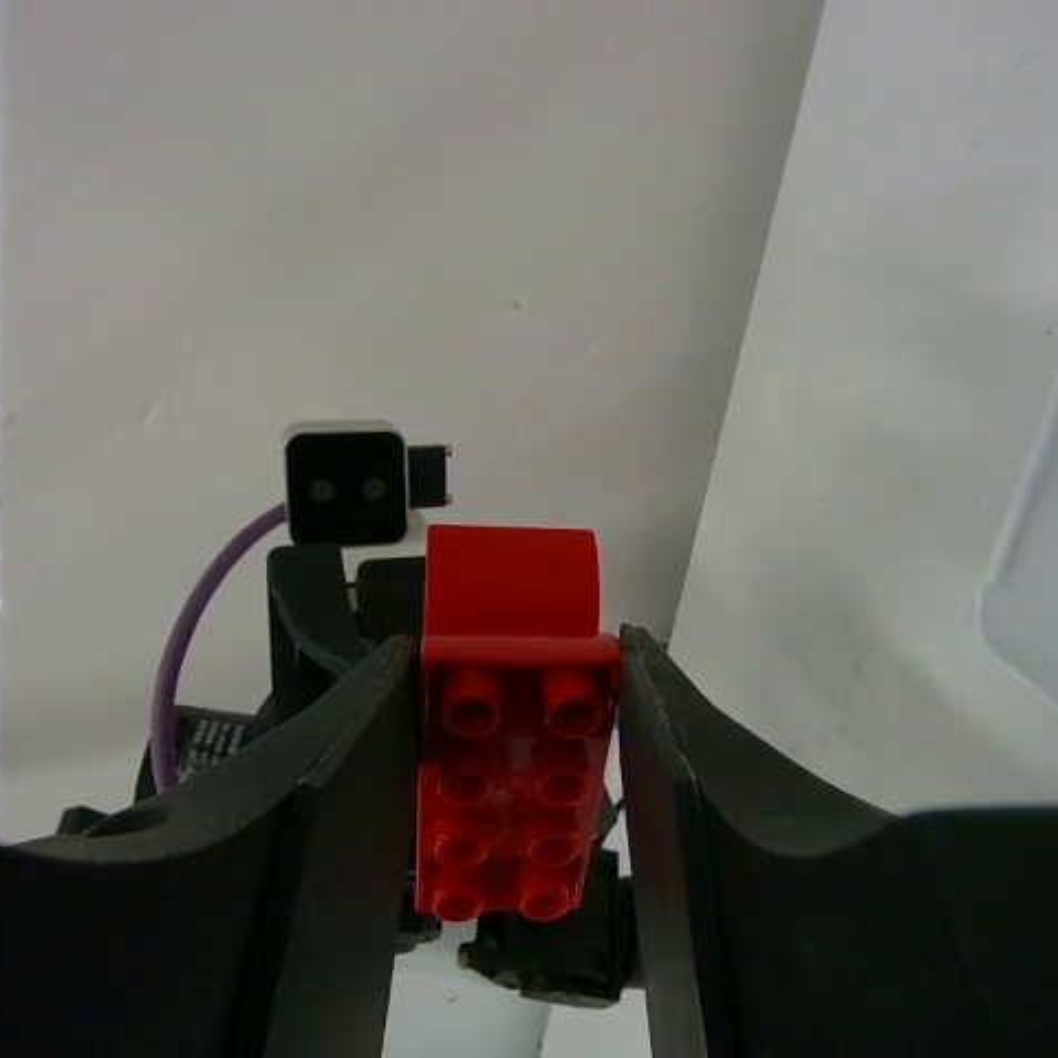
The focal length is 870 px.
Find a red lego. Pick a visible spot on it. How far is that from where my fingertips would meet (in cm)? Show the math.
Where the fingertips would meet: at (522, 648), depth ≈ 14.9 cm
Red lego: at (516, 655), depth ≈ 13.3 cm
Forward = object depth - fingertip depth = 13.3 - 14.9 = -1.6 cm
Right of the fingertips ≈ 0.0 cm
Down from the fingertips ≈ -0.1 cm
Straight-line distance = √(forward² + right² + down²) = √((-1.6)² + 0.0² + (-0.1)²) = 1.6 cm
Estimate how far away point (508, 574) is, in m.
0.148
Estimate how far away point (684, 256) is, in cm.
68.0
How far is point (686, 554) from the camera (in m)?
0.766
